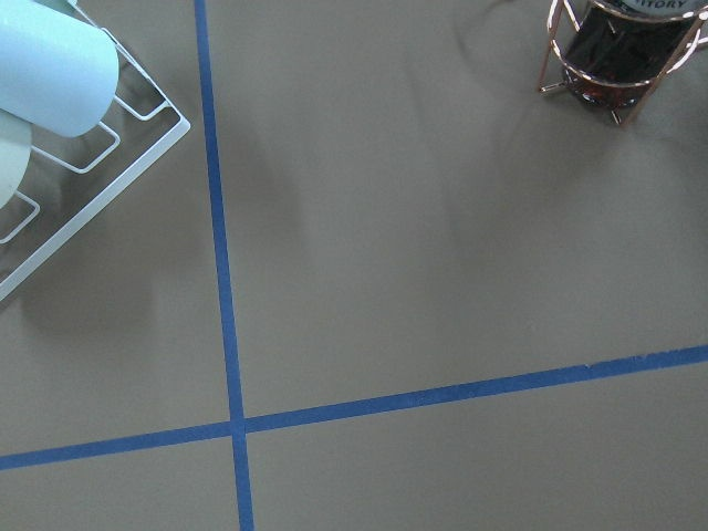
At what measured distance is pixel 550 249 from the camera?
340 mm

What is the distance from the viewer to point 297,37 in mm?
413

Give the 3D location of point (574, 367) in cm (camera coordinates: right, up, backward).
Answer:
(13.8, -6.2, -32.2)

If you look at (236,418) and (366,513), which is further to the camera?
(236,418)

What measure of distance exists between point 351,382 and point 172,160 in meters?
0.225

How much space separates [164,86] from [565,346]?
0.367m

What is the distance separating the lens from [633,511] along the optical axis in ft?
0.983

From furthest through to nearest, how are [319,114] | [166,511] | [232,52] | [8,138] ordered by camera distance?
[232,52], [319,114], [166,511], [8,138]

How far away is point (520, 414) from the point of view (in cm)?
32.2

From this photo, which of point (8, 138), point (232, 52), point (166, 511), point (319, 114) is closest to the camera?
point (8, 138)

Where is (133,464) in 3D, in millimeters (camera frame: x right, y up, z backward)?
(-156, -138, -362)

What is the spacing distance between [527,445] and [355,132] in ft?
0.805

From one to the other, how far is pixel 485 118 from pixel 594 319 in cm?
15.7

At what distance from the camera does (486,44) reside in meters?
0.380

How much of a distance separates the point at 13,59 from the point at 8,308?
210 millimetres

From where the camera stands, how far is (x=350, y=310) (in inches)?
14.03

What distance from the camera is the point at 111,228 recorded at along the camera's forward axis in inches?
16.01

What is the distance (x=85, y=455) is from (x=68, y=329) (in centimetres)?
9.5

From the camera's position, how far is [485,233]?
35.0 centimetres

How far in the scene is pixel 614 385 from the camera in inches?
12.42

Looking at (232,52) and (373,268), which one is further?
(232,52)

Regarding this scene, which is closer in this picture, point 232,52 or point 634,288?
point 634,288

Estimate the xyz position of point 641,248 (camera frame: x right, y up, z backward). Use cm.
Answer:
(18.4, 1.3, -33.0)
